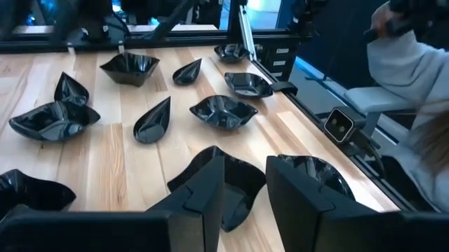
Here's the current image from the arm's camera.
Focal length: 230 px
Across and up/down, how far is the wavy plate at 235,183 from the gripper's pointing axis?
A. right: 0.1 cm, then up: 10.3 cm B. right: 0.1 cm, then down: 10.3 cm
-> B. right: 0.1 cm, then down: 10.3 cm
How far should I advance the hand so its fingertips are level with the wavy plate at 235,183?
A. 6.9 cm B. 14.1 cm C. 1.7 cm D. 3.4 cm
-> B. 14.1 cm
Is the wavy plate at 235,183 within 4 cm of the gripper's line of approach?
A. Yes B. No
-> B. No
